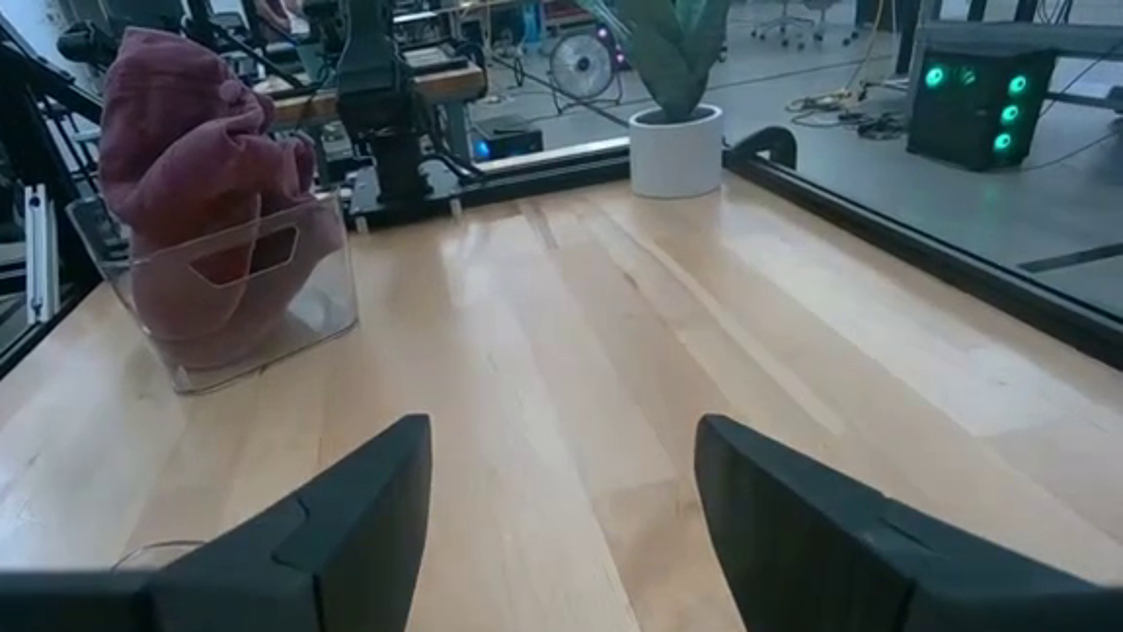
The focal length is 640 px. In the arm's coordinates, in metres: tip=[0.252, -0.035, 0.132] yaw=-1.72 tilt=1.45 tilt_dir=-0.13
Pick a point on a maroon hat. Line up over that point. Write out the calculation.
Maroon hat: pixel (199, 158)
Going straight down, the gripper lands: below the image
Offset right in the image ≈ -0.196 m
Offset up in the image ≈ 0.321 m
Image right, in the arm's axes = (cos(yaw), sin(yaw)) = (cos(-1.72), sin(-1.72)) = (-0.149, -0.989)
Image up, in the arm's axes = (-sin(yaw), cos(yaw)) = (0.989, -0.149)
Move = offset right × image right + offset up × image up = -0.196 × (-0.149, -0.989) + 0.321 × (0.989, -0.149) = (0.347, 0.146) m
New position = tip + move = (0.252, -0.035) + (0.347, 0.146) = (0.599, 0.111) m
Distance to move = √(0.347² + 0.146²) = 0.376 m
Lined up already (within 0.02 m)? 0.376 ≥ 0.02, so no
